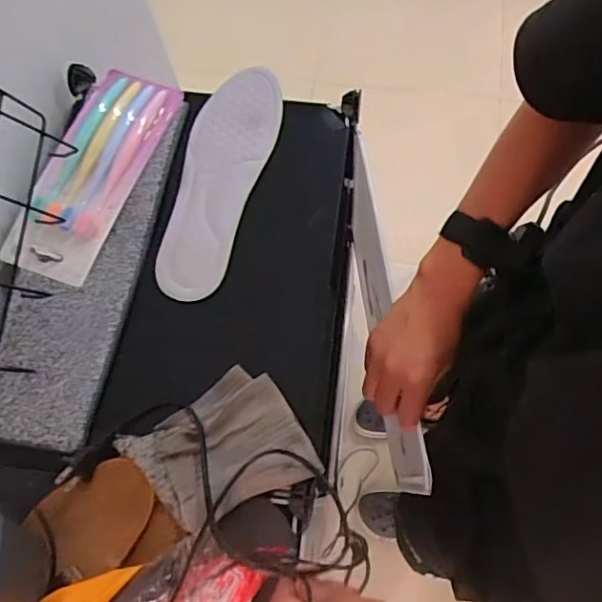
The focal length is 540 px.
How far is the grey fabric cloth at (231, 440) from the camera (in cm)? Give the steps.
Edge pixels: (155, 493), (291, 408)
Real size ≈ 13.4 cm
Size in pixels = sqrt((291 - 155)^2 + (493 - 408)^2) = 160 px
Distance from the camera = focal length * real size / size in pixels = 540 * 13.4 / 160 = 45.2 cm
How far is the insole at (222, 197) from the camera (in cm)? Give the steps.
Edge pixels: (262, 66), (173, 300)
Real size ≈ 25.8 cm
Size in pixels = sqrt((262 - 173)^2 + (300 - 66)^2) = 250 px
Distance from the camera = focal length * real size / size in pixels = 540 * 25.8 / 250 = 55.7 cm
